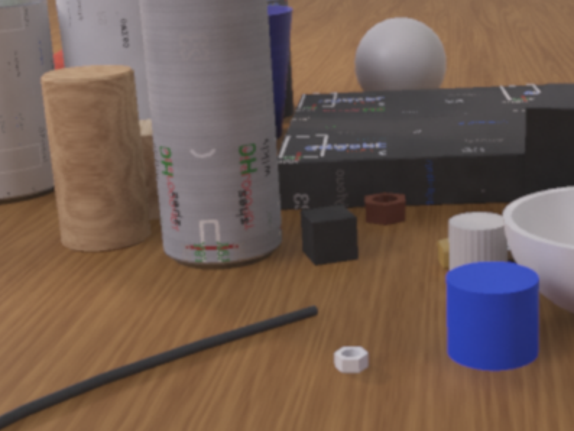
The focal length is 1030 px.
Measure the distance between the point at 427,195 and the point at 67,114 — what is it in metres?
0.180

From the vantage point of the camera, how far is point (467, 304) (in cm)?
33.0

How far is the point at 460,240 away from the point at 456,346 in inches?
2.59

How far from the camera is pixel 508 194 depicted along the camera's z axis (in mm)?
510

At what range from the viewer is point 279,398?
0.324 meters

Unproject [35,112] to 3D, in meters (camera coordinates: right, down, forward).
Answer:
(-0.136, -0.056, 0.561)

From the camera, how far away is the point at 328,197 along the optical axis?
519 mm

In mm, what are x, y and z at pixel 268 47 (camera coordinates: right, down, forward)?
(-8, -71, 432)

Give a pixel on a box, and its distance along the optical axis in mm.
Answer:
(407,146), 531 mm

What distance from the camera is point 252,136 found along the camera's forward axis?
1.406 feet

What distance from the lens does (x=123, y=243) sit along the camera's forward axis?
476 mm

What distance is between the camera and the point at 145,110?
55.3cm

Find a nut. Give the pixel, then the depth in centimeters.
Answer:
(385,208), 48.6 centimeters

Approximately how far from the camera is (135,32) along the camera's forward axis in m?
0.541

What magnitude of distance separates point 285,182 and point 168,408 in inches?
8.40

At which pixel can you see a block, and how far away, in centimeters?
[328, 235], 43.7 centimeters
